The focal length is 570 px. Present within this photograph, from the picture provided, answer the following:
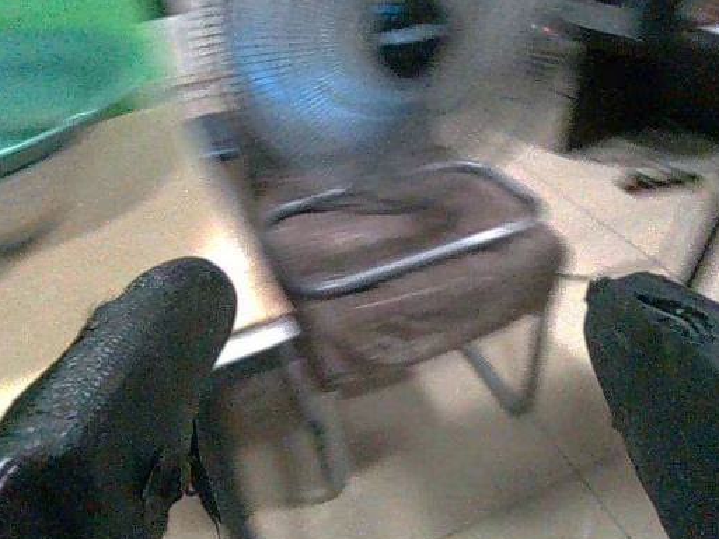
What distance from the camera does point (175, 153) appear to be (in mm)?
413

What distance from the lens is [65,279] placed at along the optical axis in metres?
0.308

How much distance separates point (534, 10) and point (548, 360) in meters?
0.652

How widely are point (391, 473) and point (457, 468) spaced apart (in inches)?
4.08

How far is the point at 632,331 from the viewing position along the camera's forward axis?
0.273ft

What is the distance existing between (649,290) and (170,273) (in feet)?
0.235

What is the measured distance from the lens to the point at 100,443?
0.202 ft

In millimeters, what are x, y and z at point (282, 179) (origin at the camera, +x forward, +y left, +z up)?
(865, 117, 136)

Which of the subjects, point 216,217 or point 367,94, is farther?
point 367,94

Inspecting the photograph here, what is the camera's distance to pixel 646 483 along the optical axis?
8.3 centimetres

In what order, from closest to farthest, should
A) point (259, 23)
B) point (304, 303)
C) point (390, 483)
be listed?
1. point (259, 23)
2. point (304, 303)
3. point (390, 483)

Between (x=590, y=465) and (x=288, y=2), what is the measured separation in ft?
2.604

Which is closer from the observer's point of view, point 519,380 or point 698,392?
point 698,392

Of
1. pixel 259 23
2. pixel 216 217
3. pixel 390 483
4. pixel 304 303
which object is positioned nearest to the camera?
pixel 216 217

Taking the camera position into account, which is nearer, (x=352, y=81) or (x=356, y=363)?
(x=352, y=81)

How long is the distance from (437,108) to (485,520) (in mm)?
593

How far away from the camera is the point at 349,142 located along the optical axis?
2.186 feet

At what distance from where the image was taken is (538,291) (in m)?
0.787

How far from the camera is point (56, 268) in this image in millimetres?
315

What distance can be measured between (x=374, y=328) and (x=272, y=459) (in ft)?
1.194

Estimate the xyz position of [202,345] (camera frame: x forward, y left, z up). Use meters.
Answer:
(0.089, 0.024, -0.012)

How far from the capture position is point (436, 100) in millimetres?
649

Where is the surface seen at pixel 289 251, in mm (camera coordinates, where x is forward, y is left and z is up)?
(759, 92, 24)
